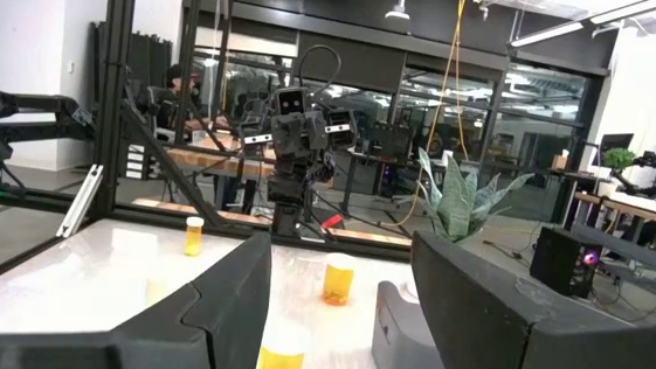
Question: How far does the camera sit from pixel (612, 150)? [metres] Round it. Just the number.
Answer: 3.6

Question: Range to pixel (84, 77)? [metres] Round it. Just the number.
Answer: 3.5

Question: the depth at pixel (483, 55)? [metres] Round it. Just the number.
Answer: 4.8

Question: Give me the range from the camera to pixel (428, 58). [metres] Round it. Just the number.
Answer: 4.8

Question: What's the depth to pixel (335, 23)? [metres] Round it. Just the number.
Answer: 4.7

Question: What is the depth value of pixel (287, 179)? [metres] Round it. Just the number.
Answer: 0.7

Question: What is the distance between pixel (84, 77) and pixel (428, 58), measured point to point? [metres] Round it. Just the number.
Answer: 3.8

